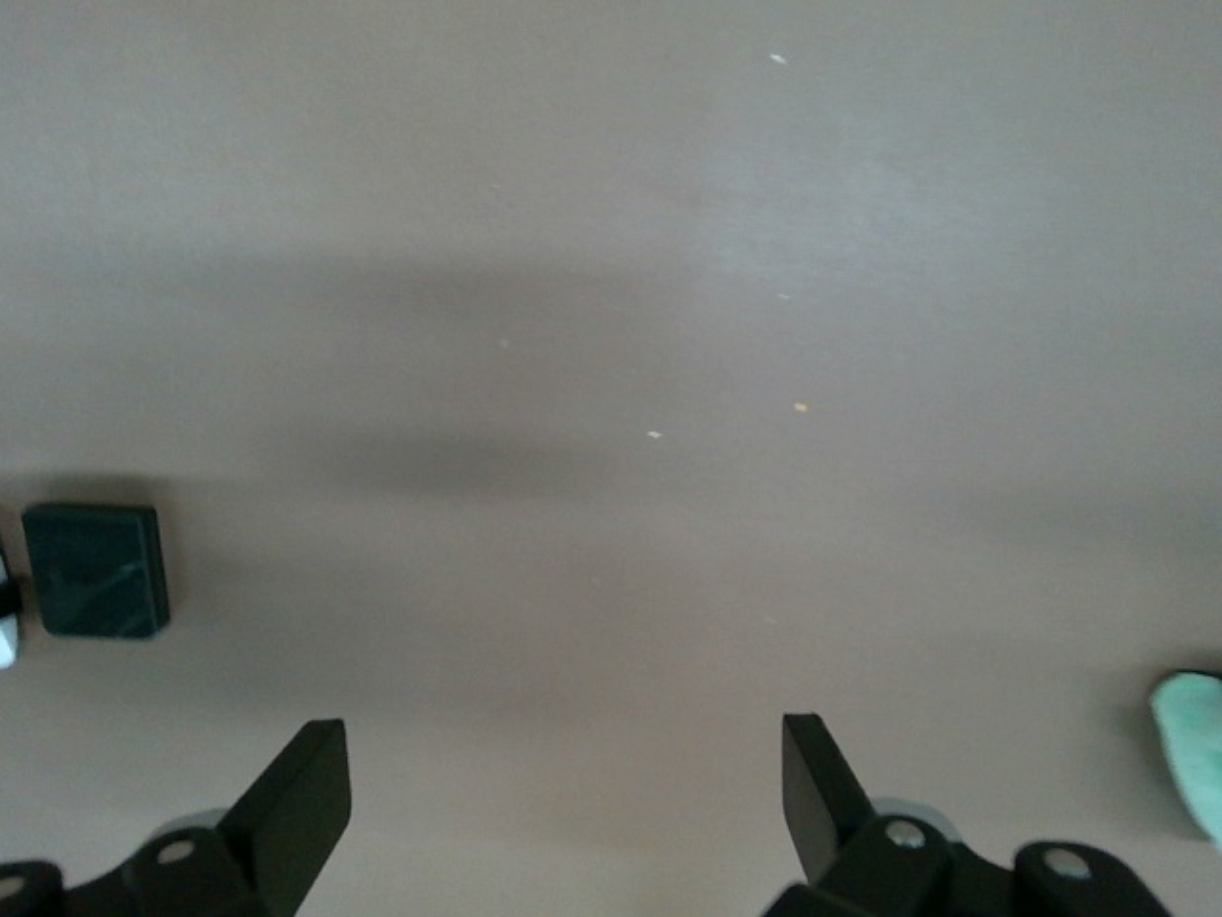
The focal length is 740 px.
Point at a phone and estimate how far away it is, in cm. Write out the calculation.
Pixel: (94, 568)
Endpoints: (33, 571), (163, 571)
Apparent span = 163 - 33 = 130 px
True span ~ 7.6 cm
Distance from the camera = focal length * true span / apparent span = 740 * 7.6 / 130 = 43.3 cm
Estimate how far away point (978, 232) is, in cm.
38.2
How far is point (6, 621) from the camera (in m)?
0.450
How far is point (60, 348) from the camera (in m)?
0.417
